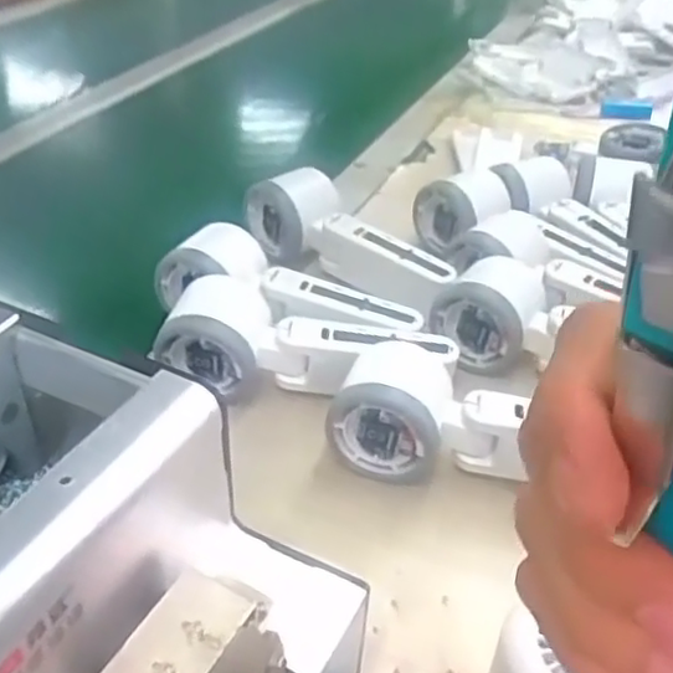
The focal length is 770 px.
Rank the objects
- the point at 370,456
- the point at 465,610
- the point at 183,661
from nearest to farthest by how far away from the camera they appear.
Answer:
1. the point at 183,661
2. the point at 465,610
3. the point at 370,456

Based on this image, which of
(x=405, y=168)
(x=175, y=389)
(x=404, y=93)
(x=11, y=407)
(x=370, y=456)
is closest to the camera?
(x=175, y=389)

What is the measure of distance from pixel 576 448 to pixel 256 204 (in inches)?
17.51

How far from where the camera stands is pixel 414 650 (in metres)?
0.33

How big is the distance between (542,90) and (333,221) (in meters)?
0.41

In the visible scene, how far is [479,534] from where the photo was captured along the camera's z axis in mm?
378

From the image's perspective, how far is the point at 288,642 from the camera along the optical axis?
0.26 m

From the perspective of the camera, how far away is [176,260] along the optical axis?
473 millimetres

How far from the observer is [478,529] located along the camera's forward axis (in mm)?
380

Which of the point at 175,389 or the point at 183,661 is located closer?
the point at 183,661

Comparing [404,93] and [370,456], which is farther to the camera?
[404,93]

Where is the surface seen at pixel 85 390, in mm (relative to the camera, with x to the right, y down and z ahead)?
(-86, 19, 263)

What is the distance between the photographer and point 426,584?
1.167 feet

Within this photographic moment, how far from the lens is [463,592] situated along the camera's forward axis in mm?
352

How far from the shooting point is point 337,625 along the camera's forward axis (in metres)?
0.26

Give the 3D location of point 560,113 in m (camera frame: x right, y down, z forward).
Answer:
(0.231, -0.230, 0.806)

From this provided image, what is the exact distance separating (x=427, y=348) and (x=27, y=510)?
0.899 ft

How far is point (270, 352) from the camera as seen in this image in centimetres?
43.5

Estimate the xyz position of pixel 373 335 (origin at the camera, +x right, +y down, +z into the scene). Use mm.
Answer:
(21, 0, 437)

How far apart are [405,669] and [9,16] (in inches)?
50.76

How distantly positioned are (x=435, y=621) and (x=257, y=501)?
10.9 centimetres

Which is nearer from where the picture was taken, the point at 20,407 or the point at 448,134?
the point at 20,407

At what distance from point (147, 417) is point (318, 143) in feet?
5.24
